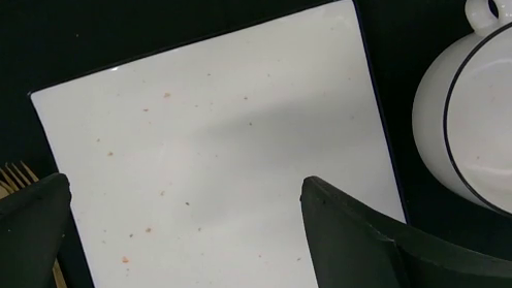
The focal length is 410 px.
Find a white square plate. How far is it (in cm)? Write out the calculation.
Position in the image: (186, 147)
Edge pixels: (84, 245), (388, 155)
Size in the image = sqrt((388 - 84)**2 + (245 - 155)**2) = 317 px
Real size ~ 20.9 cm
Depth = focal length * real size / size in the image = 410 * 20.9 / 317 = 27.0 cm
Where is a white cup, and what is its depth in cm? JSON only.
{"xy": [466, 109], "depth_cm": 23.8}
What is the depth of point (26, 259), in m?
0.111
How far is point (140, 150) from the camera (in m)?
0.272
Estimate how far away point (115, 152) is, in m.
0.274
